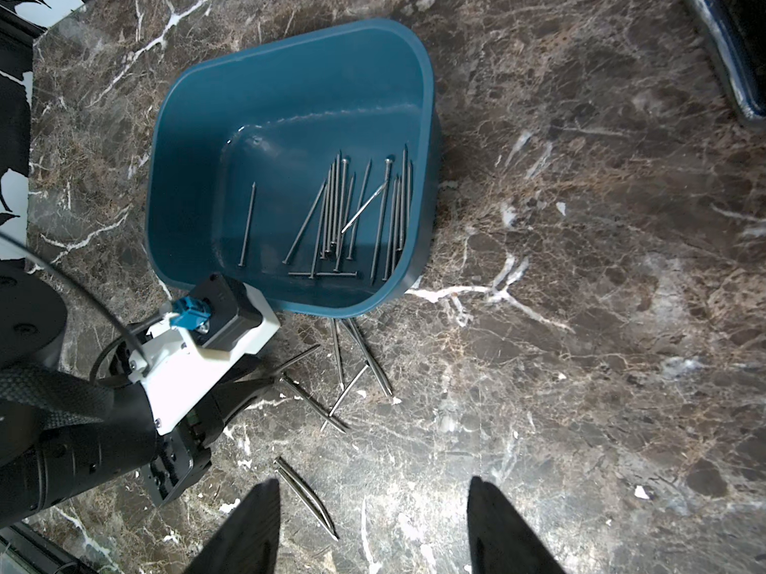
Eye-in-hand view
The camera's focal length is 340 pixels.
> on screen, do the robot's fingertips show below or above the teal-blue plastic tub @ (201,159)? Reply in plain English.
In the image, the robot's fingertips are below the teal-blue plastic tub @ (201,159).
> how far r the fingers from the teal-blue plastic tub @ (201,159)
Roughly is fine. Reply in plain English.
I'd put it at 325 mm.
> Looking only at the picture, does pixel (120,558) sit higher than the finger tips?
No.
